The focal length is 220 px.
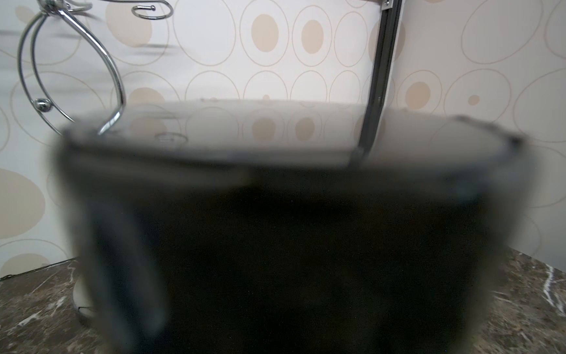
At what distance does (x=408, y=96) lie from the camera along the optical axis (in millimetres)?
544

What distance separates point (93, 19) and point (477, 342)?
1.992 ft

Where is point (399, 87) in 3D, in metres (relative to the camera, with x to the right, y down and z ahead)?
(0.291, -0.210, 0.557)

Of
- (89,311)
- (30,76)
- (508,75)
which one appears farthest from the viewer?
(508,75)

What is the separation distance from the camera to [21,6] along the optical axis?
26.3cm

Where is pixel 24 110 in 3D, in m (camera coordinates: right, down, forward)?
(-0.359, -0.086, 0.293)

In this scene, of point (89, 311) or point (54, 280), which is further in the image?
point (54, 280)

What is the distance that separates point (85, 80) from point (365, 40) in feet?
1.845

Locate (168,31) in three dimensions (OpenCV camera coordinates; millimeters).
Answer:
(-182, -216, 344)

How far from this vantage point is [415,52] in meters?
0.513

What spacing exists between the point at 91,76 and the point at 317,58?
0.412 meters

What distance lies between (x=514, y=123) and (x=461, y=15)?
8.39 inches

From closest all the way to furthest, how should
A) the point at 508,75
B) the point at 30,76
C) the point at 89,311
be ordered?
the point at 89,311
the point at 30,76
the point at 508,75

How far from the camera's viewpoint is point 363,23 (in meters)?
0.515

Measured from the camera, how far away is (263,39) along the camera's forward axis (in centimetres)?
41.8

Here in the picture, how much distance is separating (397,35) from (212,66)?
17.63 inches

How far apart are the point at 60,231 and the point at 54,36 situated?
0.908 ft

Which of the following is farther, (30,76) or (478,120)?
(478,120)

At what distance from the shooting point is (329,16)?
18.39 inches

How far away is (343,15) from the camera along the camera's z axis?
484 millimetres

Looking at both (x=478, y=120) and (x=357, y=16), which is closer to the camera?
(x=478, y=120)

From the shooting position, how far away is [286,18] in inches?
16.75

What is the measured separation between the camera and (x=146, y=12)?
0.322 m
